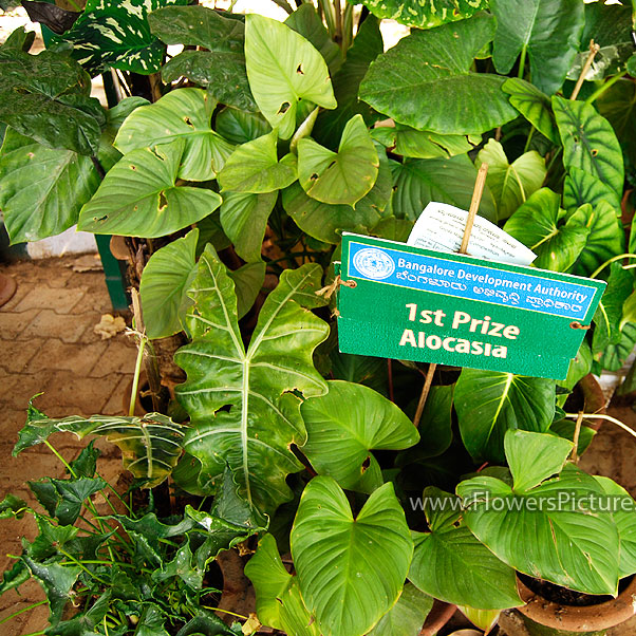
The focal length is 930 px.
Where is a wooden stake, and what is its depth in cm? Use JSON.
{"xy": [462, 250], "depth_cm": 114.0}
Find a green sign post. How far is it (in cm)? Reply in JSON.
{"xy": [460, 310], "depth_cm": 112.4}
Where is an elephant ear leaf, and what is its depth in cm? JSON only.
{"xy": [249, 379], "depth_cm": 120.8}
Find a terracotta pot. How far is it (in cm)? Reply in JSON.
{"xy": [594, 611], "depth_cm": 127.9}
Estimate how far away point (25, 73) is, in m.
1.237
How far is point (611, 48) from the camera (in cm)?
147.4
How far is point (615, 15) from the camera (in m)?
1.469
